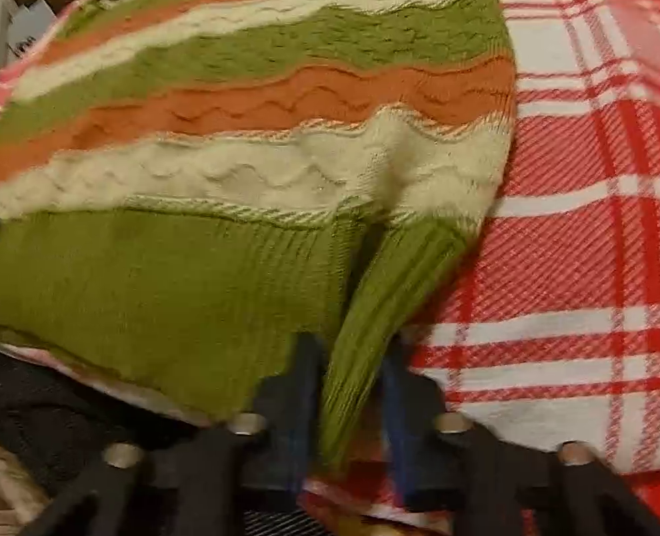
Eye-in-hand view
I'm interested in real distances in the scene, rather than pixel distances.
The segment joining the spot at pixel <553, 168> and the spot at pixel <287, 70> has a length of 122mm.
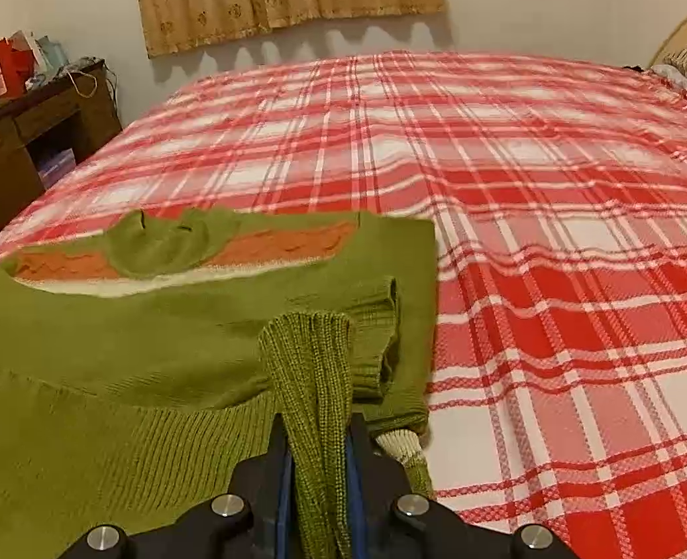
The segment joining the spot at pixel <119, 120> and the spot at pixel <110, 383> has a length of 2401mm.
